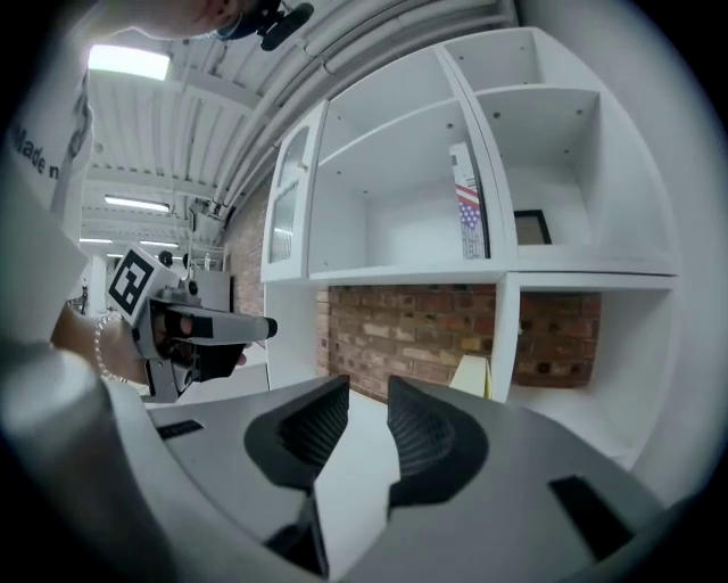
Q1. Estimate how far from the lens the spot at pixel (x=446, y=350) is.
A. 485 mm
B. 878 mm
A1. A

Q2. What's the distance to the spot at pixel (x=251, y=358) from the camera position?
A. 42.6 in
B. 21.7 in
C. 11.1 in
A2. A

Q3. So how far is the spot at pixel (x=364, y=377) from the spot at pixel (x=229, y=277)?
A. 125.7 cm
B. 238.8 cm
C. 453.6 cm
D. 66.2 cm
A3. B

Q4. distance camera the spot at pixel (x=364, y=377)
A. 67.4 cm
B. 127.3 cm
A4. A

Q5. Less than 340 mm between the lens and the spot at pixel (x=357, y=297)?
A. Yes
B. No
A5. B

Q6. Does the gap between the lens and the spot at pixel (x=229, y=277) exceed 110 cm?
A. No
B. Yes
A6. B

